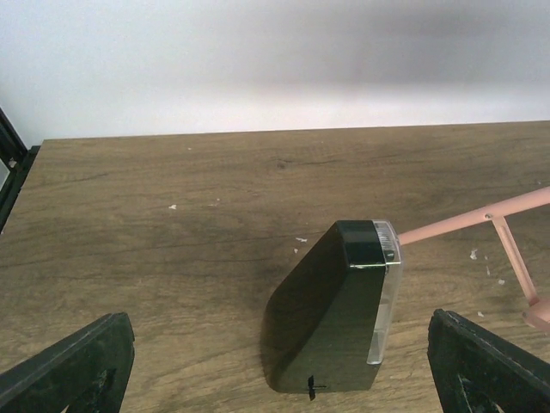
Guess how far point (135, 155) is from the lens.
About 53.6 cm
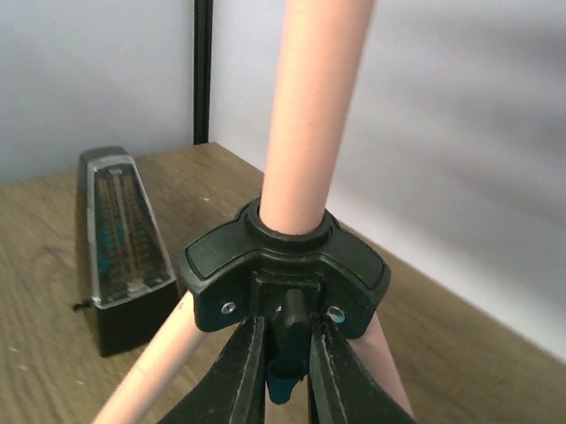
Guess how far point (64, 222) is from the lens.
About 51.8 cm
